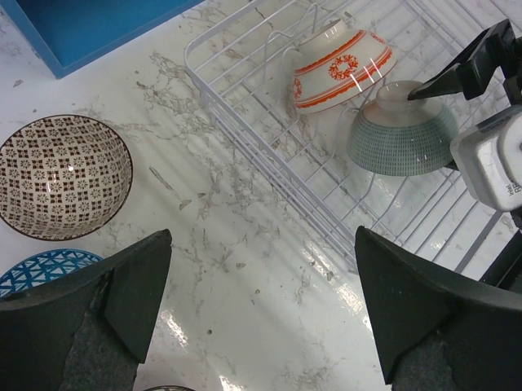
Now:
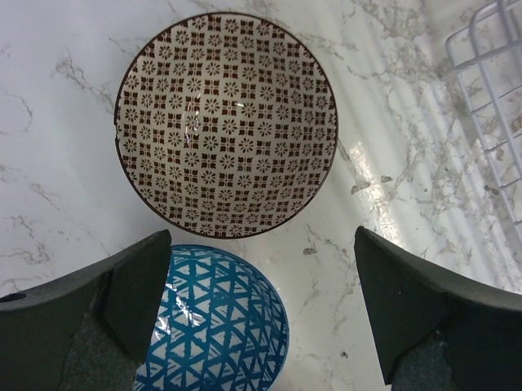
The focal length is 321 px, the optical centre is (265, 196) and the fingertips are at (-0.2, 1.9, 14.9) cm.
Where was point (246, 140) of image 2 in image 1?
[82, 181]
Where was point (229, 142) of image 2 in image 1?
[69, 184]
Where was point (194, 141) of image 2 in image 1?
[43, 187]
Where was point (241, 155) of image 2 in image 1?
[79, 190]
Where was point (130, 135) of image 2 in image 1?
out of view
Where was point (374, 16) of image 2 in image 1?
[166, 106]
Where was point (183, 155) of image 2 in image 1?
[35, 195]
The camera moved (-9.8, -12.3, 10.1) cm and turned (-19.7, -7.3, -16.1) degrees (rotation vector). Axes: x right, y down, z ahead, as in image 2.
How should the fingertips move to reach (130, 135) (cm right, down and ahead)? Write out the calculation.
Match in image 1: out of view, so can't triangulate
Estimated depth ≈ 17.0 cm
Right of the camera = (x − centre x) × depth ÷ focal length = (130 − 265) × 17.0 ÷ 321 = -7.1 cm
Down from the camera = (y − centre y) × depth ÷ focal length = (135 − 196) × 17.0 ÷ 321 = -3.2 cm
From the fingertips = (right, down, depth) − fingertips = (-7.1, -3.2, 17.0) − (-0.2, 1.9, 14.9) = (-6.9, -5.1, 2.1) cm
Between the fingers? no
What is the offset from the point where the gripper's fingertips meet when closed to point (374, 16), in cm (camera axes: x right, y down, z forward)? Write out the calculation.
Match in image 1: (166, 106)
Lens distortion: small
Corrected for the turn = (166, 106) rotated by (19.7, 7.3, 16.1) degrees = (245, -50)
Parallax in x = 245 − 374 = -129 px
Pixels from centre = 245 − 265 = -20 px
Depth = (focal length × move right − pixels from centre × move ahead) ÷ parallax = (321 × (-9.8) − (-20) × 10.1) ÷ (-129) = (-3145.8 − (-202)) ÷ (-129) = -2943.8 ÷ (-129) = 22.8 cm
Right of the camera ≈ 7.9 cm
Down from the camera ≈ -12.9 cm
From the fingertips = (right, down, depth) − fingertips = (7.9, -12.9, 22.8) − (-0.2, 1.9, 14.9) = (8.1, -14.8, 7.9) cm
Between the fingers? no
